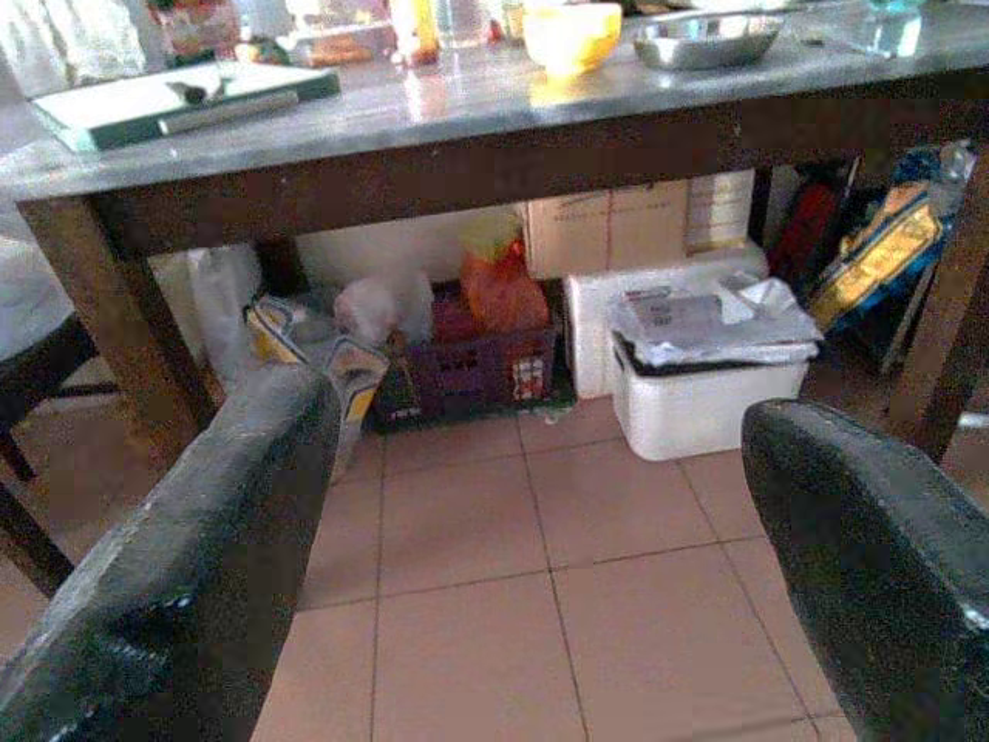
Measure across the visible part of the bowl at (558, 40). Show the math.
True size ≈ 9.6 cm
Edge pixels: (525, 43), (618, 37)
Size in the image = √((618 - 525)² + (43 - 37)²) = 93 px
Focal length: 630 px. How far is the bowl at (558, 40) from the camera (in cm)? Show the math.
Distance = focal length × true size / size in the image = 630 × 9.6 / 93 = 65.0 cm
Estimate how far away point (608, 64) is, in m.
0.68
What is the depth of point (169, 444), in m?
0.75
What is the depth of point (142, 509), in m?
0.07
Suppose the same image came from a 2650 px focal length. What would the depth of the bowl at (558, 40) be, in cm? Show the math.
Distance = focal length × true size / size in the image = 2650 × 9.6 / 93 = 273.5 cm
